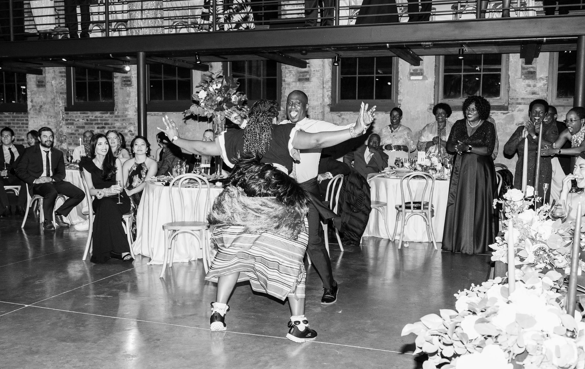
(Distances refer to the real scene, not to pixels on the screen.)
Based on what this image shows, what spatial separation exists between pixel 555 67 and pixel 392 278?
573cm

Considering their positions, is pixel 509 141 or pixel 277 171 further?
pixel 509 141

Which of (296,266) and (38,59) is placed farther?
(38,59)

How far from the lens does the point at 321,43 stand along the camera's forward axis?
24.2 ft

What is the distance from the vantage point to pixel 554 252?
2.05 meters

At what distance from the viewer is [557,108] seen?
8.91m

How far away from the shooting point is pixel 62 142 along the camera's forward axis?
11554mm

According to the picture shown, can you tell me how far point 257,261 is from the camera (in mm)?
3400

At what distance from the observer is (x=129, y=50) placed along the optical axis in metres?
8.32

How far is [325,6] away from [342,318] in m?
6.63

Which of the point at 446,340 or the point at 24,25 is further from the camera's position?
the point at 24,25

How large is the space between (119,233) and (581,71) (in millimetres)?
5491

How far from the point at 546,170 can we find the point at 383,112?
386cm

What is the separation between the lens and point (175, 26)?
8125mm

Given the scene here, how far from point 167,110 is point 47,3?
343 centimetres

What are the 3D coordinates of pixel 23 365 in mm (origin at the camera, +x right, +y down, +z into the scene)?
(-1497, 1013, 3125)

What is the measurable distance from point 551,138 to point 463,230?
164 centimetres

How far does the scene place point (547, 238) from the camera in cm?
205

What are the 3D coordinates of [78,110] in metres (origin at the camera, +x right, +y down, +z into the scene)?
(-4.60, -1.59, 12.06)

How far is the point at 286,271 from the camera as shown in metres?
3.39

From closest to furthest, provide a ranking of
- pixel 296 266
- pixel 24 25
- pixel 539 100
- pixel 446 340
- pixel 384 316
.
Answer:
pixel 446 340 → pixel 296 266 → pixel 384 316 → pixel 539 100 → pixel 24 25

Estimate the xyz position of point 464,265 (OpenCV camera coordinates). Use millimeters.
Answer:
(1743, 822, 5605)

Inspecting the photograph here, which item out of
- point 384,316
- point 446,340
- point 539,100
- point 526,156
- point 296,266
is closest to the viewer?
point 446,340
